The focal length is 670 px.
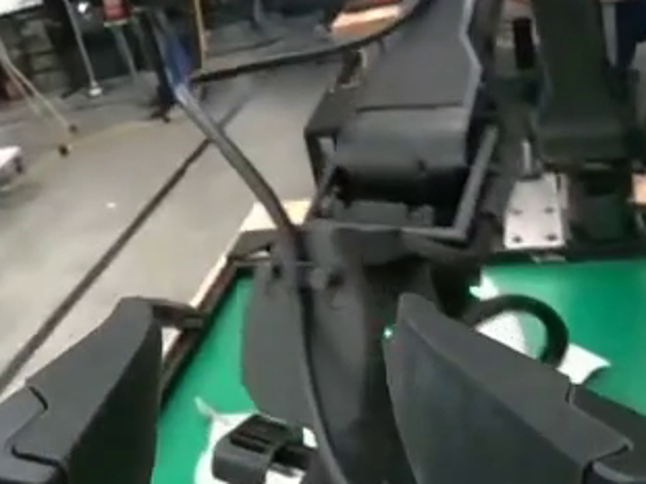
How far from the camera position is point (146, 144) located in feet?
14.489

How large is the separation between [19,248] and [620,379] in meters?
3.290

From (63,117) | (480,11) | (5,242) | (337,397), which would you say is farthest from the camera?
(63,117)

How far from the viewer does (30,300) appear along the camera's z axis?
2.747m

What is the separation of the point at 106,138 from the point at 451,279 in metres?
4.789

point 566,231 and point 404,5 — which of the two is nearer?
point 404,5

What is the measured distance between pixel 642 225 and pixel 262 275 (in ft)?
1.701

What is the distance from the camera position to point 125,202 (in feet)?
11.523

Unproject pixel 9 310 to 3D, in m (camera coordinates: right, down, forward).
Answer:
(-1.338, 0.297, 2.708)

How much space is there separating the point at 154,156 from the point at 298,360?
4.021 meters

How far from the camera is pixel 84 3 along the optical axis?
479.0 centimetres

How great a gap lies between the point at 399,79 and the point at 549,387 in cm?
26.6

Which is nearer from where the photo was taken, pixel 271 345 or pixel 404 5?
pixel 271 345

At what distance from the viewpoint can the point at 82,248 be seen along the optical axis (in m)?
3.126

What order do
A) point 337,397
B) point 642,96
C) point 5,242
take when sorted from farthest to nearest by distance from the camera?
point 5,242 → point 642,96 → point 337,397

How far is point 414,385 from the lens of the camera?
0.097m

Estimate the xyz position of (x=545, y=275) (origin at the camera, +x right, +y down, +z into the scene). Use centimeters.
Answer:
(19.9, 3.0, 65.9)

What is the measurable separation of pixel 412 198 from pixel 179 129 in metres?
4.412

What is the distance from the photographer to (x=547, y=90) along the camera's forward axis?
579 millimetres

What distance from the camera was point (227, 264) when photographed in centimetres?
76.5

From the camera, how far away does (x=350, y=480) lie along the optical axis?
262 millimetres

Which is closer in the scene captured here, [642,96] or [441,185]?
[441,185]

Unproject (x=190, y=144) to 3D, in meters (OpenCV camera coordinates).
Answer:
(-0.854, -0.623, 4.203)
